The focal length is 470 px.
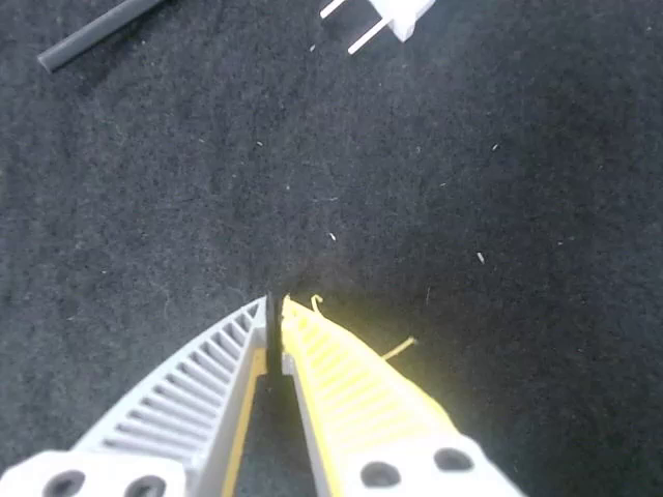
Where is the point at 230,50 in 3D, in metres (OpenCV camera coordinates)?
(-0.025, -0.053, 0.132)

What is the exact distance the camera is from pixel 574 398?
0.128m

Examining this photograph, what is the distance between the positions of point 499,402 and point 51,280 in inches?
4.95

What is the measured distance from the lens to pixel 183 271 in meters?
0.129

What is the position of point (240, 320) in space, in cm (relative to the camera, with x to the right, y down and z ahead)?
(-1.9, 1.9, 11.4)

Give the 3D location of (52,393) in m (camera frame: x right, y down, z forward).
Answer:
(-0.071, 0.041, 0.127)

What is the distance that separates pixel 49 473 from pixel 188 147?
0.284 ft

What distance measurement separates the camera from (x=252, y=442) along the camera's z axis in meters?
0.127

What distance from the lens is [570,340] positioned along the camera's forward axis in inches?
5.08

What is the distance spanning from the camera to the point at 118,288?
5.07 inches

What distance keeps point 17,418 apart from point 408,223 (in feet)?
0.389

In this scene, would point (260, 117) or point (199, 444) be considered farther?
point (260, 117)

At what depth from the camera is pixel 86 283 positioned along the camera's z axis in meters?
0.129

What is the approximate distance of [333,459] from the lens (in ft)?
0.256

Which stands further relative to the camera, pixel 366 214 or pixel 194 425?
pixel 366 214

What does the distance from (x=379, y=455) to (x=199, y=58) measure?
0.111 meters

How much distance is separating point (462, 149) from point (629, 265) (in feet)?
0.183

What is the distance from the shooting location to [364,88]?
132 mm

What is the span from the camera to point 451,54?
0.435 ft

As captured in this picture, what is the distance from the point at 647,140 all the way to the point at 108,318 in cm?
15.7

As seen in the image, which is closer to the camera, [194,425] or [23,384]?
[194,425]
